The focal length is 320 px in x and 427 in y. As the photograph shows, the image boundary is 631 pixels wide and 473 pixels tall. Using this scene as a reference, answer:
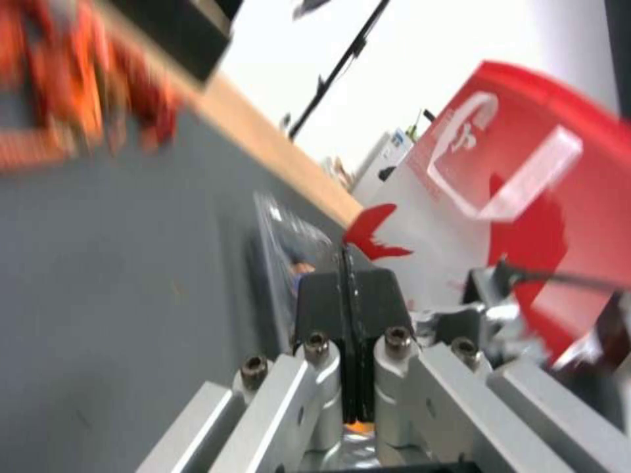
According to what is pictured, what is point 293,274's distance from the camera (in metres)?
0.299

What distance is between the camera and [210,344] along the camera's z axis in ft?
0.569

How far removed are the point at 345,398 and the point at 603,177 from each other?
12.09 inches

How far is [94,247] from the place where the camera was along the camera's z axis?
133mm

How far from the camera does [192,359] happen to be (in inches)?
6.27

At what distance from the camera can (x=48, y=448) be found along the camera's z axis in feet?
0.322

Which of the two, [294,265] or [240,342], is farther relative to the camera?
[294,265]

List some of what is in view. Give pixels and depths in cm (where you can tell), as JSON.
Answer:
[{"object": "container", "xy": [279, 230]}, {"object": "bag", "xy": [564, 209], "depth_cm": 28.4}]

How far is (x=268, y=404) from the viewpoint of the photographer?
7.6cm

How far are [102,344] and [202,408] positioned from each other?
69 mm

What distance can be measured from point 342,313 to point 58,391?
0.098 m

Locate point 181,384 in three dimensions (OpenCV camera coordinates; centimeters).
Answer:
(-6.2, 5.0, 14.9)

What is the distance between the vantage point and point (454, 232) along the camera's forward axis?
333mm

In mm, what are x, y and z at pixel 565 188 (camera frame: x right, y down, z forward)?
(232, -37, 287)

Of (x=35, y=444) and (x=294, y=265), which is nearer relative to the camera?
(x=35, y=444)

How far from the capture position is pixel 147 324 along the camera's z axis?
0.470 feet

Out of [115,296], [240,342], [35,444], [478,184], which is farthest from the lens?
[478,184]

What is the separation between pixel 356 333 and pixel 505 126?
1.058 ft
